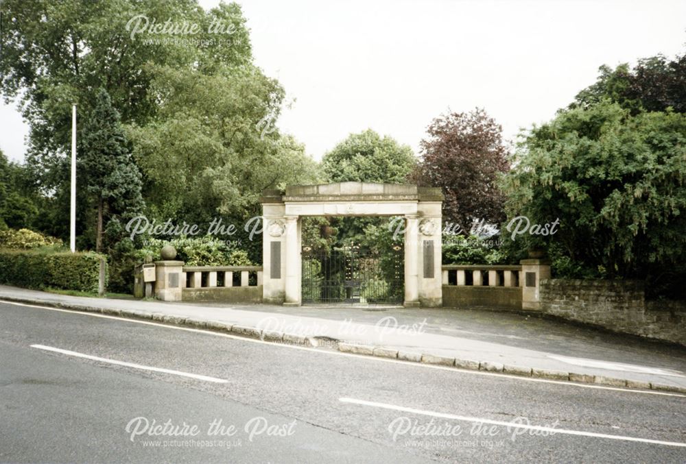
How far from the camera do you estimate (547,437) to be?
5.34 metres

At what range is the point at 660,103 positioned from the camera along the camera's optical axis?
22188mm

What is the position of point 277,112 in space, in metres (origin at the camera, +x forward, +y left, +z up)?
(25.36, 3.08, 5.65)

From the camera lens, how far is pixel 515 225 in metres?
16.4

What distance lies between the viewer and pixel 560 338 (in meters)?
12.6

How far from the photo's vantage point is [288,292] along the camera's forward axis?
16219 millimetres

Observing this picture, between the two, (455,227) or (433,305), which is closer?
(433,305)

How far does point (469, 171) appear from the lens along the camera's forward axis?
26.0 m

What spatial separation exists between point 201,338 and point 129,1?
84.9 feet

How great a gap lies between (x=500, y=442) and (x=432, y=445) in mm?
691

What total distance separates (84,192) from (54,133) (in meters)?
5.77

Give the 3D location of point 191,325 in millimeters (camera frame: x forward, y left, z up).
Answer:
(11484, 3225, -2004)

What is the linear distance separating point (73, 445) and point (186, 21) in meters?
30.0

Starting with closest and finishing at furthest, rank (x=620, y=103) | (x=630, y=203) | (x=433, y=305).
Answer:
(x=630, y=203) → (x=433, y=305) → (x=620, y=103)

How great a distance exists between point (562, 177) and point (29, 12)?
30147mm

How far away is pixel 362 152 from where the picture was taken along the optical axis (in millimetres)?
47688

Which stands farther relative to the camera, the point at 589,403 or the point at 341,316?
the point at 341,316

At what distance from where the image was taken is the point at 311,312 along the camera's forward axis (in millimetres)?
14367

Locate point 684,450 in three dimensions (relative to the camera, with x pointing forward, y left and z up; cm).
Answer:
(534, -339, -217)

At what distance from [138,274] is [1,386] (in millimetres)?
10900

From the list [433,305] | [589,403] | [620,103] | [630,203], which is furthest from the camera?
[620,103]

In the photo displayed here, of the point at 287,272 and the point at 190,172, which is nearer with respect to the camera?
the point at 287,272

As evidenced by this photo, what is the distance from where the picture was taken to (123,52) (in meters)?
29.4
